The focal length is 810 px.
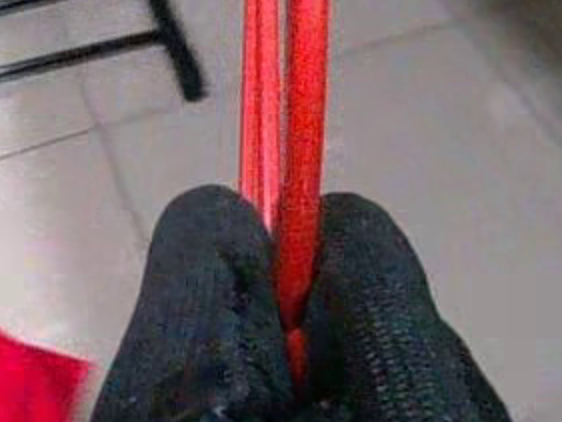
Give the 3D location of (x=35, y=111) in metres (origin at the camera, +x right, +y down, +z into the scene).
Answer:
(-0.316, -0.128, 1.006)

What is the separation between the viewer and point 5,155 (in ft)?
3.18

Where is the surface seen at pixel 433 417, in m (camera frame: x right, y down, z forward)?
(0.011, 0.015, 0.061)

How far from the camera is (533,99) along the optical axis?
102.4cm

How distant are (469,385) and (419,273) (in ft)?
0.04

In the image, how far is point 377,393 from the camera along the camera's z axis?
63mm

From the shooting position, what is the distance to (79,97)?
40.12 inches

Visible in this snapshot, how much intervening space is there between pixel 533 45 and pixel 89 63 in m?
0.59

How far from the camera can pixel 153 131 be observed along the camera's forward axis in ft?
3.24

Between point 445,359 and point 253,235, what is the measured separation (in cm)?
2.3

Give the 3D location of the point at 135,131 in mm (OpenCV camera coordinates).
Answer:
(-182, -100, 987)

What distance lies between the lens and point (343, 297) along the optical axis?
0.07 m

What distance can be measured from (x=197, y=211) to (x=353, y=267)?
1.8cm

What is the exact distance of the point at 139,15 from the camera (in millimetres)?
1104

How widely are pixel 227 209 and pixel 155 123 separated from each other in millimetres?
933

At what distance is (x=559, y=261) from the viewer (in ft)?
2.98

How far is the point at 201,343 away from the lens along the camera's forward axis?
6.4cm
